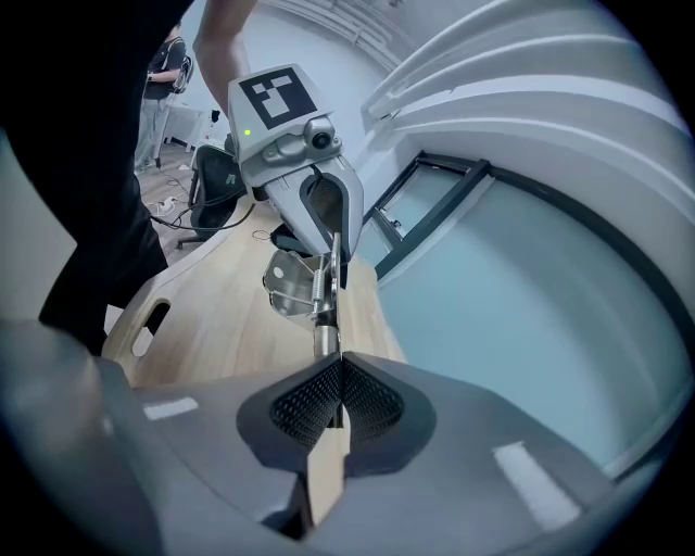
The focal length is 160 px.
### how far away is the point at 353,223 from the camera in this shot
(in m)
0.160 meters.

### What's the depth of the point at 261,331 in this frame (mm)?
322 millimeters.

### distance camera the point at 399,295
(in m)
1.165 meters.

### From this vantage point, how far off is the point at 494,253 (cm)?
69.9 centimeters.

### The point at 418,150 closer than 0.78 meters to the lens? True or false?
False.

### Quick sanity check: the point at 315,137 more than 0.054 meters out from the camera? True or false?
True.

